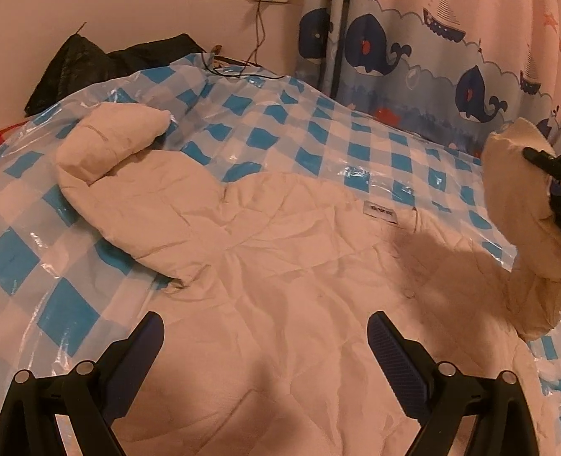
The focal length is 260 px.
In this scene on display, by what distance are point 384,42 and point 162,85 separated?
0.709m

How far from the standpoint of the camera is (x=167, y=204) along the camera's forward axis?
277 mm

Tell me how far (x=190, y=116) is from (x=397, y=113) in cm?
68.0

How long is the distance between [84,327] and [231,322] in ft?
0.461

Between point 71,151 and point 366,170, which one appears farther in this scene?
point 366,170

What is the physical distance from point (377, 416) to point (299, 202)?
27.8 cm

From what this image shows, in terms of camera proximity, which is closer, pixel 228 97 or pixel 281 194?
pixel 281 194

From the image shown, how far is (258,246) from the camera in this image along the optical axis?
0.281 meters

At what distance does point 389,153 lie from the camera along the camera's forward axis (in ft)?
1.861

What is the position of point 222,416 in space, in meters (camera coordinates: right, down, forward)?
(-0.038, 0.130, 0.142)

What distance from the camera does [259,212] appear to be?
327 mm

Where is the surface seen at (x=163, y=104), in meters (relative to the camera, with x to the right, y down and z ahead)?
(-0.205, -0.227, 0.396)

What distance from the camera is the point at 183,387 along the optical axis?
6.02 inches

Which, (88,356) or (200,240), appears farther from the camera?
(200,240)

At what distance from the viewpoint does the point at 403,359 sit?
74mm

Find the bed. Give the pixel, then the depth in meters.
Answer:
(329, 137), 0.565 meters

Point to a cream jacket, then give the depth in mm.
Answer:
[266, 305], 223 mm

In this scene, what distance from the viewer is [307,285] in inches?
9.64

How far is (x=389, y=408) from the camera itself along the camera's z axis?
0.160 m
